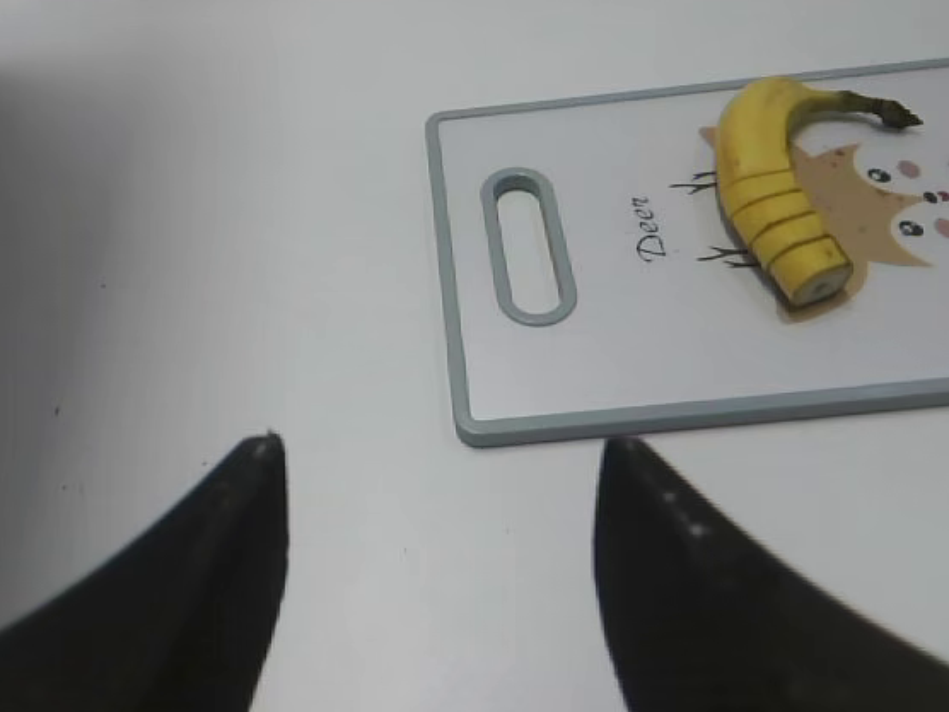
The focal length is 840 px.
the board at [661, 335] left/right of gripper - right
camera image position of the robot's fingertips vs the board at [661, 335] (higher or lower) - lower
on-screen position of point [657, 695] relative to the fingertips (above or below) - below
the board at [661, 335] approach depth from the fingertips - 26.7 centimetres
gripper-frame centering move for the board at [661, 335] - right by 11.0 centimetres, down by 9.5 centimetres
